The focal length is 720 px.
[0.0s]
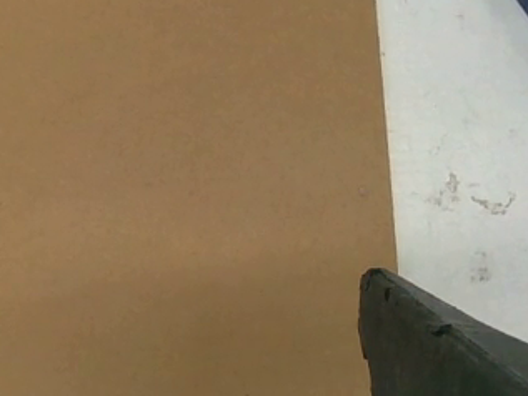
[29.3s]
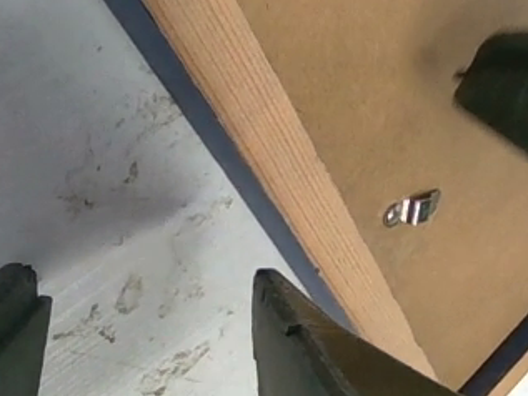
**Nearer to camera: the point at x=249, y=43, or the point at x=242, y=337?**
the point at x=249, y=43

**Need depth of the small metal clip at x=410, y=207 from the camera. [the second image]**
roughly 0.211 m

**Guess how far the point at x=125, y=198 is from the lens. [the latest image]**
roughly 0.155 m

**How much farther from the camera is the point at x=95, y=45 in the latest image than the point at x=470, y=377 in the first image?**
0.038 m

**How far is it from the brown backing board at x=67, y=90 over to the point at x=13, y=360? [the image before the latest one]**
roughly 0.131 m

